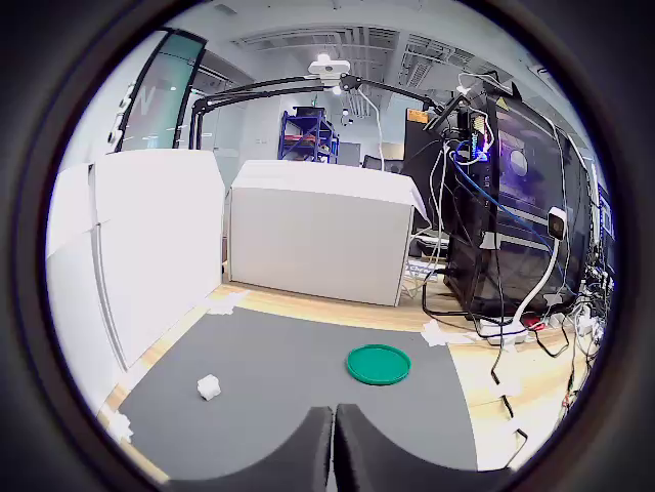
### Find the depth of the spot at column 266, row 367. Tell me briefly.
33.0cm, roughly.

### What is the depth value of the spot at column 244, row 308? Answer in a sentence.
I'd estimate 47.7cm.

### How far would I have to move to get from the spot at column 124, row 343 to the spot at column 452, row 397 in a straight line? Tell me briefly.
roughly 42.1cm

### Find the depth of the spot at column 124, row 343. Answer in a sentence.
The camera is 23.8cm from the spot at column 124, row 343.

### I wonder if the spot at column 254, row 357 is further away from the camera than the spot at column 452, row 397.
Yes

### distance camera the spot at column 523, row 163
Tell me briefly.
Roughly 40.0cm.

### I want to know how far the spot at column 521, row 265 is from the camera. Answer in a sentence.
It's 45.5cm away.

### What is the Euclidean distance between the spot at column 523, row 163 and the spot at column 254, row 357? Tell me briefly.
Best guess: 58.2cm.

